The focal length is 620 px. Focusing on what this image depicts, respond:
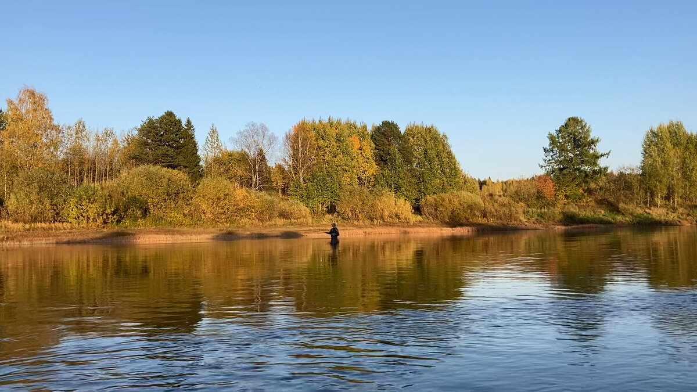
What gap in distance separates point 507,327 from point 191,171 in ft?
226

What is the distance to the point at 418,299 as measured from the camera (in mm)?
17984

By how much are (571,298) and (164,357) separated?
11639 mm

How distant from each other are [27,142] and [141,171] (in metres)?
17.3

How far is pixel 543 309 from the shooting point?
52.9 feet

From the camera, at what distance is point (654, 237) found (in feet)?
164

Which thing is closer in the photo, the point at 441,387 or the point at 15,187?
the point at 441,387

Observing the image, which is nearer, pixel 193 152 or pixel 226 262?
pixel 226 262

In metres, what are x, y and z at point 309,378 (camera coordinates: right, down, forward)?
(-0.63, 2.95, 10.08)

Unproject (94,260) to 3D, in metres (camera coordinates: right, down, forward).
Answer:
(-13.86, 3.52, 34.00)

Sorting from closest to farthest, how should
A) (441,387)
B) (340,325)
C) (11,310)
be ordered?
(441,387), (340,325), (11,310)

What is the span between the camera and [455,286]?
21.1 m

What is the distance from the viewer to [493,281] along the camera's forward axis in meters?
22.0

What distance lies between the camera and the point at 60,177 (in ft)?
195

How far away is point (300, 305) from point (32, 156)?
207 ft

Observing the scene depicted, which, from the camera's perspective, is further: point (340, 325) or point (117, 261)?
point (117, 261)

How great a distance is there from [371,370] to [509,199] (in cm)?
6690

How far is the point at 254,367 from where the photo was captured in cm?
1074

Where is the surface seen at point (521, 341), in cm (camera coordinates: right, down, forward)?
(346, 291, 1244)

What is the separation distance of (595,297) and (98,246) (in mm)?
39140

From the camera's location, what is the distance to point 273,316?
15625 mm

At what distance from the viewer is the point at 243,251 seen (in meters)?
40.1

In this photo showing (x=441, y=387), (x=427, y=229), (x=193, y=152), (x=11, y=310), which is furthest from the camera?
(x=193, y=152)
